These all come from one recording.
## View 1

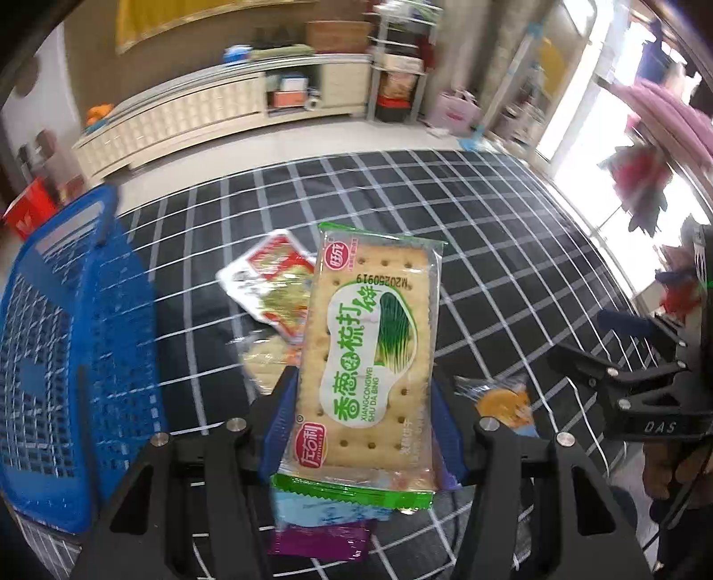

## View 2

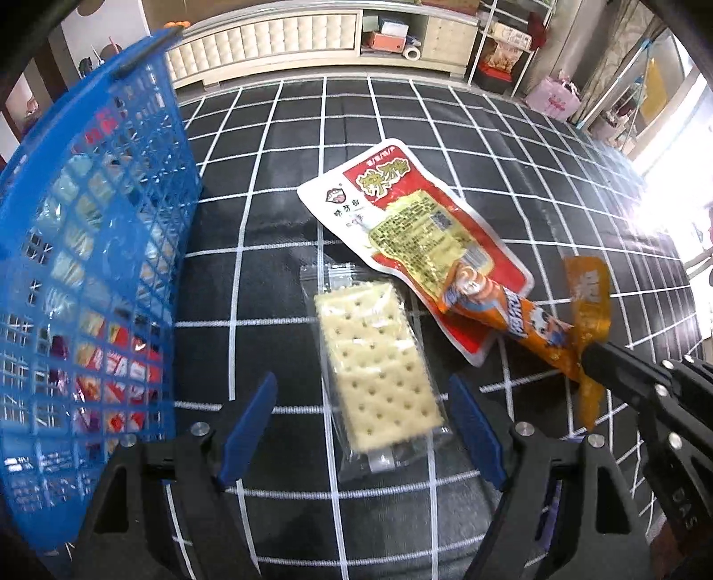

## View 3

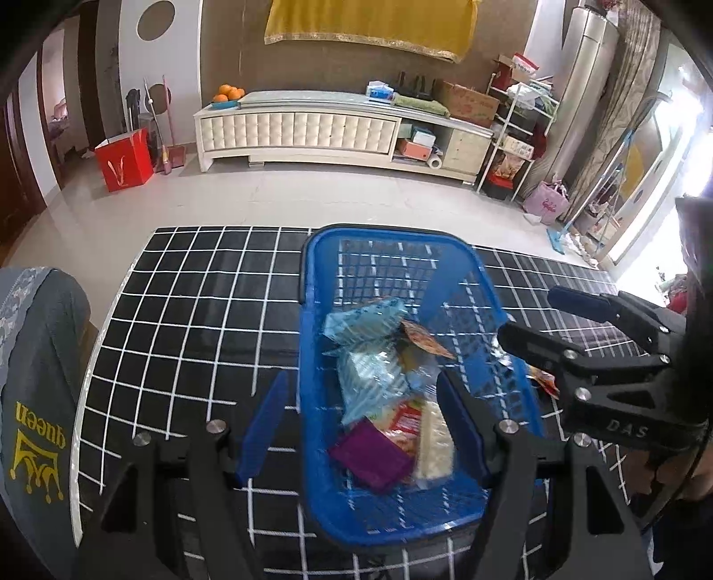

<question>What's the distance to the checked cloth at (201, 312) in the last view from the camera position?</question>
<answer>32.2cm.</answer>
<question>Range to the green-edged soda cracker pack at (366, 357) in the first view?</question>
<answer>11.1cm.</answer>
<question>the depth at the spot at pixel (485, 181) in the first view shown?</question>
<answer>40.6cm.</answer>
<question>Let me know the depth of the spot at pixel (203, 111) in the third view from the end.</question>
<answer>98.4cm.</answer>
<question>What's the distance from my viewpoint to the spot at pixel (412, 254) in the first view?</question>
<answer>13.2cm.</answer>
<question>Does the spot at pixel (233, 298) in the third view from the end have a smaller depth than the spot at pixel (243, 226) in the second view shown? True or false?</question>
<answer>False.</answer>
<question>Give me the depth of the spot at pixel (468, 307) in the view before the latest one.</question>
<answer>13.1cm.</answer>
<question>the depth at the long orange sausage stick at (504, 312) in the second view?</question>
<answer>12.6cm.</answer>
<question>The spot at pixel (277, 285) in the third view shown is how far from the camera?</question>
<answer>36.9cm.</answer>
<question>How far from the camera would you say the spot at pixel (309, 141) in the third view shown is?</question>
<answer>131.6cm.</answer>
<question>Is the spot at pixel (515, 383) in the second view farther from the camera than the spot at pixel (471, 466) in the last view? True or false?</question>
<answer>True.</answer>
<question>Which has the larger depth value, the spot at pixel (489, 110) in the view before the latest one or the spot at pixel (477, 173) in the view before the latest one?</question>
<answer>The spot at pixel (489, 110) in the view before the latest one.</answer>
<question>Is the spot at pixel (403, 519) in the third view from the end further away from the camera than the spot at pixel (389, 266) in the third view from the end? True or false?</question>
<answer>True.</answer>
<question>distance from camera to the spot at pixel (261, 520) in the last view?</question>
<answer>19.1cm.</answer>
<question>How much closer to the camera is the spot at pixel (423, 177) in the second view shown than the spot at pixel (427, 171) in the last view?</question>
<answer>135.1cm.</answer>
